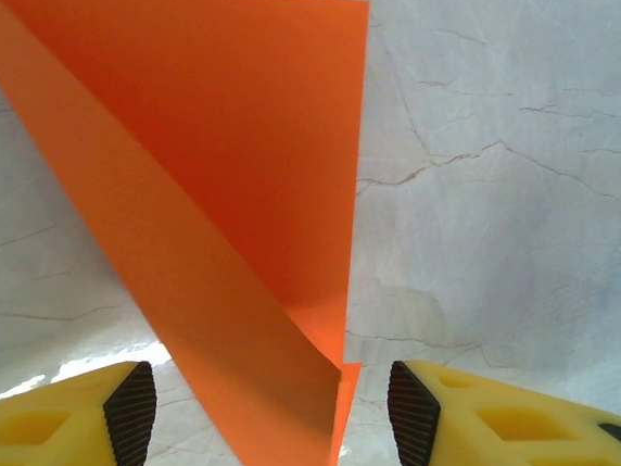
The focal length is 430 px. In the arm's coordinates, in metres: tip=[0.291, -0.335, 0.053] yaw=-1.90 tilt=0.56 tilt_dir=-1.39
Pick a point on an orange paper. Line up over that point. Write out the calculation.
Orange paper: at (241, 176)
Where the gripper would land: (223, 334)
Error right in the image ≈ 0.009 m
Error up in the image ≈ 0.042 m
Image right, in the arm's axes = (cos(yaw), sin(yaw)) = (cos(-1.90), sin(-1.90)) = (-0.323, -0.946)
Image up, in the arm's axes = (-sin(yaw), cos(yaw)) = (0.946, -0.323)
Move = error right × image right + error up × image up = 0.009 × (-0.323, -0.946) + 0.042 × (0.946, -0.323) = (0.037, -0.022) m
New position = tip + move = (0.291, -0.335) + (0.037, -0.022) = (0.328, -0.357) m
Length of the move = √(0.037² + (-0.022)²) = 0.043 m
Lined up already (within 0.02 m)? 0.043 ≥ 0.02, so no
